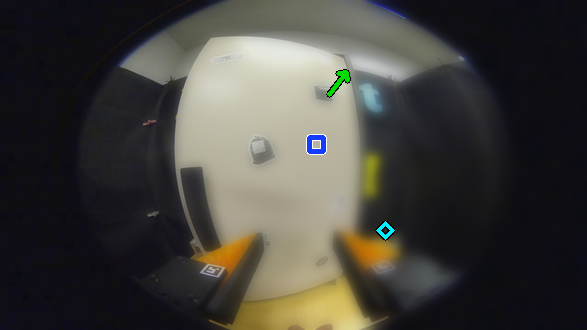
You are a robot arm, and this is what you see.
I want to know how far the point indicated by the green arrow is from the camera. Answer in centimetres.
27
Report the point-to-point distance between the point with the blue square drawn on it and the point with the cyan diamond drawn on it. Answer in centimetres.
111
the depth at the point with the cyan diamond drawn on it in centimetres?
93
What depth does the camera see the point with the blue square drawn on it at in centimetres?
25
